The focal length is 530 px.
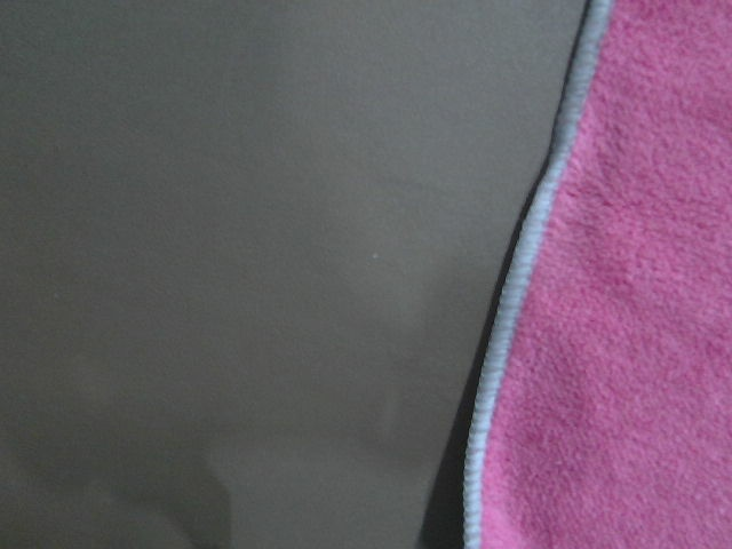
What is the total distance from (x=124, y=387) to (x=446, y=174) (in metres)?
0.11

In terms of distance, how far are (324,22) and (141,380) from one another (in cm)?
11.4

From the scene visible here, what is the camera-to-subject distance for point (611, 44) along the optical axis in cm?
14.6

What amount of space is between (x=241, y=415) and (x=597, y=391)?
4.03 inches

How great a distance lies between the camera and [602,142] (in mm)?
149

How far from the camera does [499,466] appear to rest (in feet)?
0.50

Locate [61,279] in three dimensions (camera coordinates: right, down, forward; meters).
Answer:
(-0.086, 0.001, 0.150)

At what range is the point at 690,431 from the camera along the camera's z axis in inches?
6.03

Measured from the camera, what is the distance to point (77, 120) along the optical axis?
5.80 inches

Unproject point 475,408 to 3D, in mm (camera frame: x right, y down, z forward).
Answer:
(31, 37, 151)

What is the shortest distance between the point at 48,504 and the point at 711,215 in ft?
0.68

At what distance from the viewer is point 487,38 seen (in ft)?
0.49

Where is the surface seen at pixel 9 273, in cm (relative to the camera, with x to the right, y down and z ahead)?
(-10.1, -0.1, 15.0)

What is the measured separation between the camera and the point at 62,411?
0.501 ft

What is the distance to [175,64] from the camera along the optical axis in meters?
0.15

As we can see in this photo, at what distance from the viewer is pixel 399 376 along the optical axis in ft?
0.51

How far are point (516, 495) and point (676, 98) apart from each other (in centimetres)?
12.1

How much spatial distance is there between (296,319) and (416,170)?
5.4 centimetres
